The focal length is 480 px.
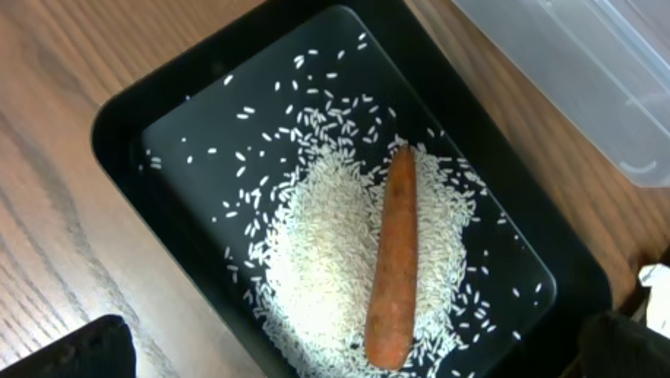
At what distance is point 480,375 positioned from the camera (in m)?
0.301

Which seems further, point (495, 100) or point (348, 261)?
point (495, 100)

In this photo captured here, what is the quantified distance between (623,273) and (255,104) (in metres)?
0.281

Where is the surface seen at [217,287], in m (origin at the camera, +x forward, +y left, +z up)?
(0.272, 0.066, -0.055)

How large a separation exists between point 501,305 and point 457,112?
0.422ft

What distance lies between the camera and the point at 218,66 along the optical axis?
0.903ft

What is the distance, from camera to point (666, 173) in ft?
0.997

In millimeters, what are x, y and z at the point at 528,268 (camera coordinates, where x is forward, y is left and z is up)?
(314, -130, -53)

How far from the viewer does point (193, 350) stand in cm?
27.3

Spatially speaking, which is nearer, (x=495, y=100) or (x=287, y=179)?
(x=287, y=179)

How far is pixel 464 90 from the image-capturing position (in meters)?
0.279

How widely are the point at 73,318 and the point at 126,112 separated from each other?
11.5cm

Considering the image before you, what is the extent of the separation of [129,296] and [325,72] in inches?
6.81

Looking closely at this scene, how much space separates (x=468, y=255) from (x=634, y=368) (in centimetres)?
23.6

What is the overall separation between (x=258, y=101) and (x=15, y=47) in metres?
0.137

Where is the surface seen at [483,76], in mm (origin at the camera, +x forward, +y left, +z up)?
(323, -103, 78)

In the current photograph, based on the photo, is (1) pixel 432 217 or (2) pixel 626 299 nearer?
(1) pixel 432 217

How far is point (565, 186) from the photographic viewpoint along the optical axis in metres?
0.328

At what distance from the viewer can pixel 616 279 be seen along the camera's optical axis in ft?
1.081

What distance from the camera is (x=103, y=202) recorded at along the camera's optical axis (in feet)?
0.888

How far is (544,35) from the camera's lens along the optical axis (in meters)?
0.279
